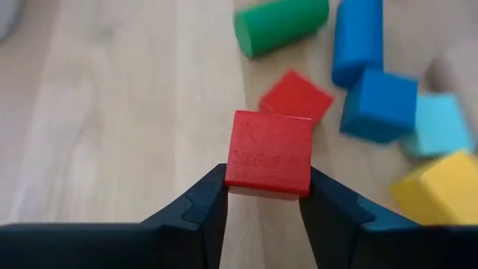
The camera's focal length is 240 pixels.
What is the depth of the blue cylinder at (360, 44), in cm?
14.0
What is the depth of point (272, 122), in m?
0.090
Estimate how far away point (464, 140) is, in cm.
13.2
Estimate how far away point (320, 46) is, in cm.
17.9
